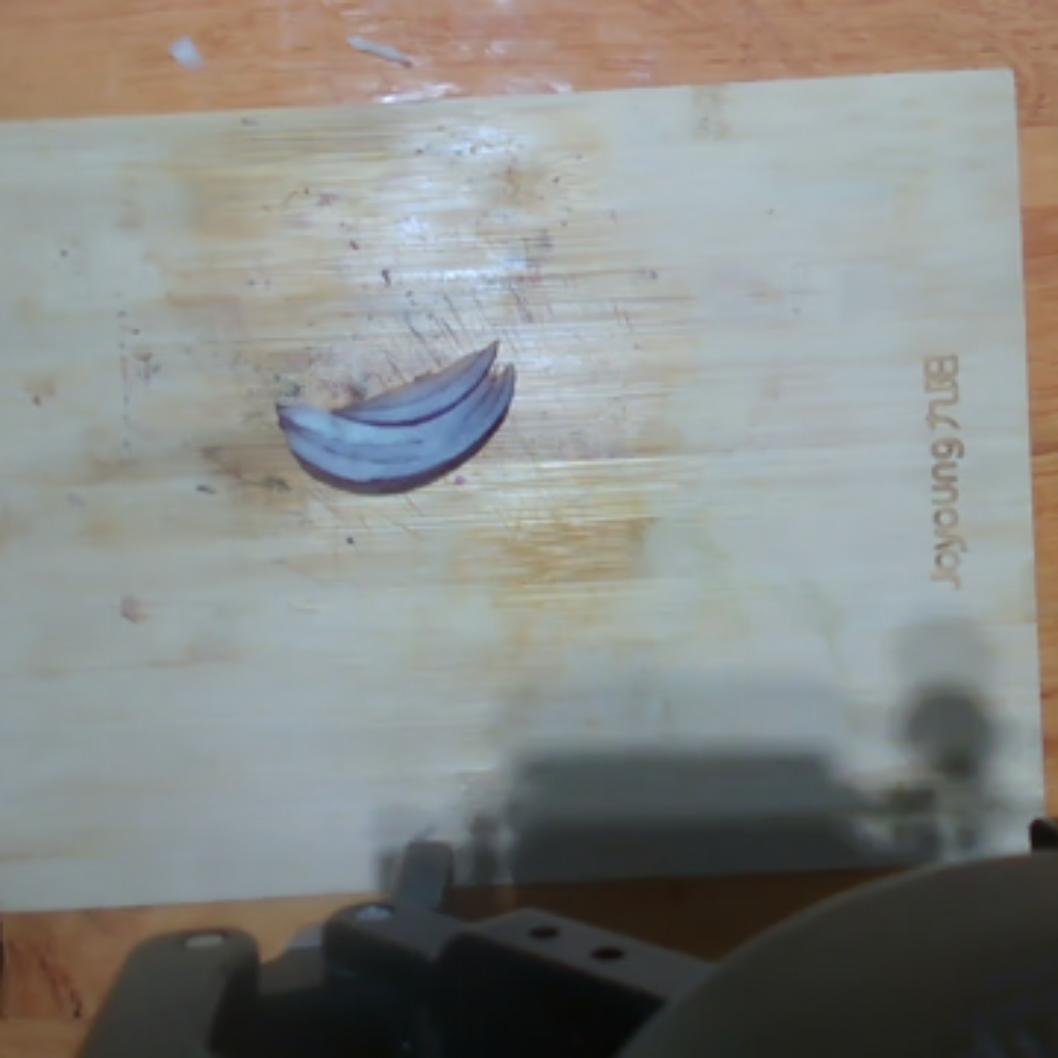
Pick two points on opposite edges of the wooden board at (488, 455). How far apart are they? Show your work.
Physical size ≈ 23.8 cm
Opposite edges: (469, 102), (511, 873)
Size in pixels = √((511 - 469)² + (873 - 102)²) = 772 px
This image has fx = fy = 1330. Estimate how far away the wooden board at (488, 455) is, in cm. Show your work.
Depth = focal length × physical size / size in pixels = 1330 × 23.8 / 772 = 41.0 cm
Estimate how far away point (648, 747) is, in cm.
41.0
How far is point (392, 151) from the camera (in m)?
0.406
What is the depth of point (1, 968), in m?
0.425
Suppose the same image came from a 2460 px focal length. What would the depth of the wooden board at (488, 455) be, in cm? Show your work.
Depth = focal length × physical size / size in pixels = 2460 × 23.8 / 772 = 75.8 cm
